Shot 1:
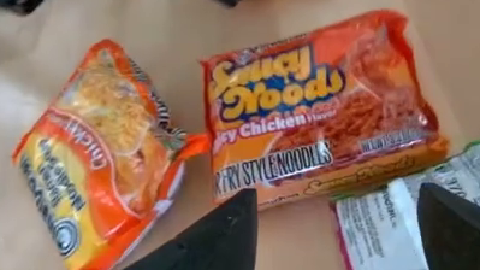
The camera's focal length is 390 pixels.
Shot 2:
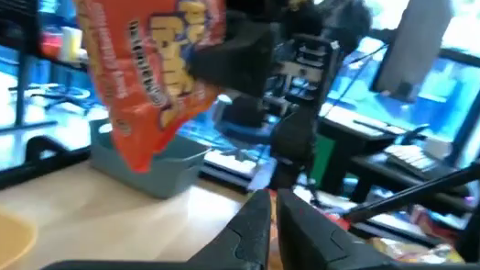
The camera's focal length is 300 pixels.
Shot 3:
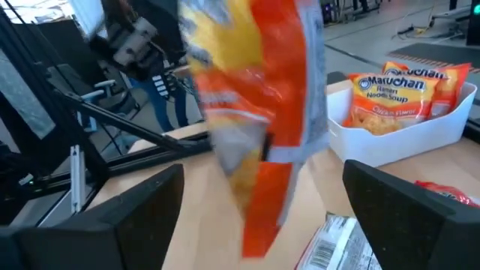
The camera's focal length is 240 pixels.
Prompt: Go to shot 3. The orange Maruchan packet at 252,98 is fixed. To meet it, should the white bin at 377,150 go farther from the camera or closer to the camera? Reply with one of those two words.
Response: Closer.

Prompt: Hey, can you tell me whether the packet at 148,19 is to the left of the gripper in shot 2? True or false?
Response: True.

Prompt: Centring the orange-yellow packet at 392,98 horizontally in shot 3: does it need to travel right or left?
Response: Left.

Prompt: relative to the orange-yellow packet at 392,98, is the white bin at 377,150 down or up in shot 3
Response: Down.

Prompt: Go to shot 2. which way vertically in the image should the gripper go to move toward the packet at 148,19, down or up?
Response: Up.

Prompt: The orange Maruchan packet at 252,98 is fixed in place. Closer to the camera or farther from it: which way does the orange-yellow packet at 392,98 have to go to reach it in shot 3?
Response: Closer.

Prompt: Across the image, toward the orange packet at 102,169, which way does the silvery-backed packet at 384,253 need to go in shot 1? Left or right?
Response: Left.

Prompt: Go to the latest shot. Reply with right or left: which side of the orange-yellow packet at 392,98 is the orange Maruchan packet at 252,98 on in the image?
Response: Left.

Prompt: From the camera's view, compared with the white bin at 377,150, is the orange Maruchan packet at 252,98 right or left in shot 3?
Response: Left.

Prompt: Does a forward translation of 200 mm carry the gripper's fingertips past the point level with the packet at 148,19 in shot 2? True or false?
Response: True.

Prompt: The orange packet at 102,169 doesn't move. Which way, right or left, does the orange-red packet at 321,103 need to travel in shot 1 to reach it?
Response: Left.

